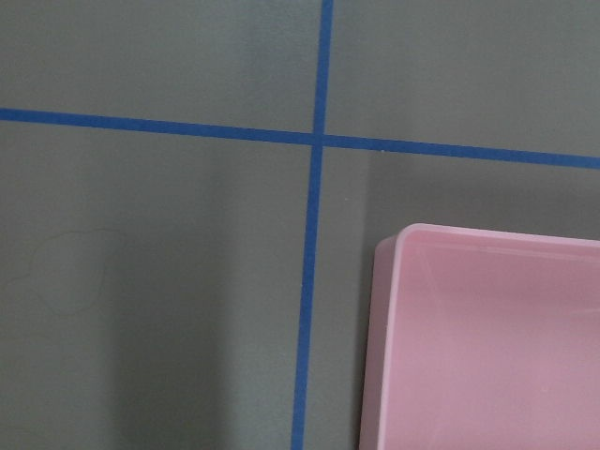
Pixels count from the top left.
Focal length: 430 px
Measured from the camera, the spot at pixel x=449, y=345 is 0.369 m away.
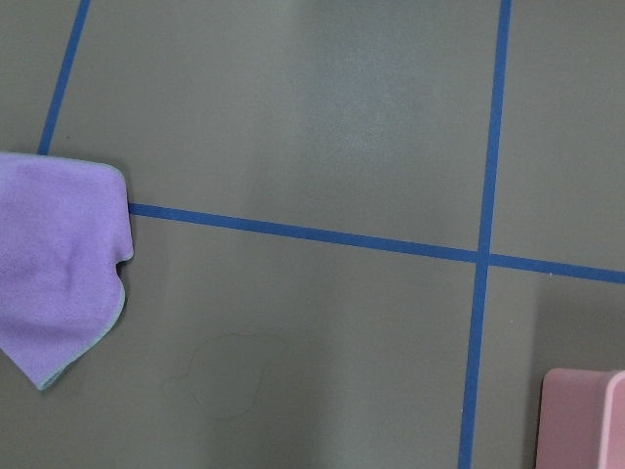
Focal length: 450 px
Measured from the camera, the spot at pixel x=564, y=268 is 0.376 m away.
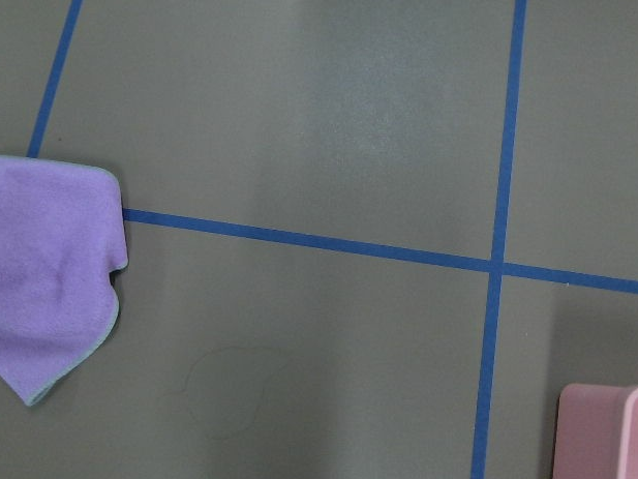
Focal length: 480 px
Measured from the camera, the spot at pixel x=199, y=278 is 0.389 m away.
